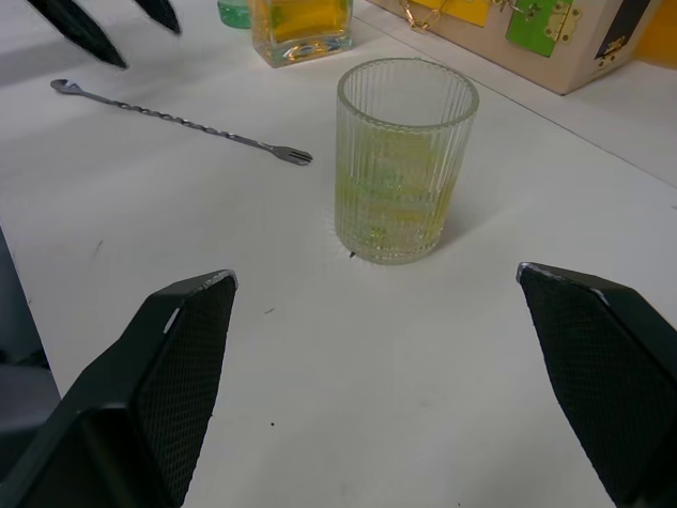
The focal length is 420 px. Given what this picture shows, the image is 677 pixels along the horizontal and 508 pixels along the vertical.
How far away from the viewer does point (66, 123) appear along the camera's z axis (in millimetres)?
322

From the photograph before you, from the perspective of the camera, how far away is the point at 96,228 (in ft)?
0.832

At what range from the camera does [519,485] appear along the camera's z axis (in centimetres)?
17.1

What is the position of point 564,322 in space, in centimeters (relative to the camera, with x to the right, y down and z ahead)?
(4.6, 1.4, 8.5)

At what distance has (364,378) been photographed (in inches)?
7.86

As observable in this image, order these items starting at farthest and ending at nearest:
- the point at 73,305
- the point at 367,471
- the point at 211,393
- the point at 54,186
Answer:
1. the point at 54,186
2. the point at 73,305
3. the point at 367,471
4. the point at 211,393

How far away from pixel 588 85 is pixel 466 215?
9.24 inches

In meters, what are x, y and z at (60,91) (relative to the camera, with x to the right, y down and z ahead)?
(-0.236, -0.138, 0.351)

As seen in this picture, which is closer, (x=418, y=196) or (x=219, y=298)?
(x=219, y=298)

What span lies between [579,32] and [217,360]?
39.0 cm

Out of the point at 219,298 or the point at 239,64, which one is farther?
the point at 239,64

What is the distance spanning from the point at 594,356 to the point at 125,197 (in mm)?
276

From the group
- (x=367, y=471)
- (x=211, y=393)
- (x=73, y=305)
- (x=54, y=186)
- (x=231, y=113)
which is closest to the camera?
(x=211, y=393)

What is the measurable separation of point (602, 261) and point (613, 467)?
21.2 cm

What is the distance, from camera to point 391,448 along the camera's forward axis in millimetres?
180

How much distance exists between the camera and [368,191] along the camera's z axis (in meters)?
0.209

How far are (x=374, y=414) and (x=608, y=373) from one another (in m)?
0.131

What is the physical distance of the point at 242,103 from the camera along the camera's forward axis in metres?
0.350

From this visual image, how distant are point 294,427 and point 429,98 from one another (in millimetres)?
176

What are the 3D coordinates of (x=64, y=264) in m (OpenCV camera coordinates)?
(-0.155, 0.006, 0.235)

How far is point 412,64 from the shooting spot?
21.9 cm

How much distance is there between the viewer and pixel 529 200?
28.3 centimetres

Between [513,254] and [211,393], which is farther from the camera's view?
[513,254]
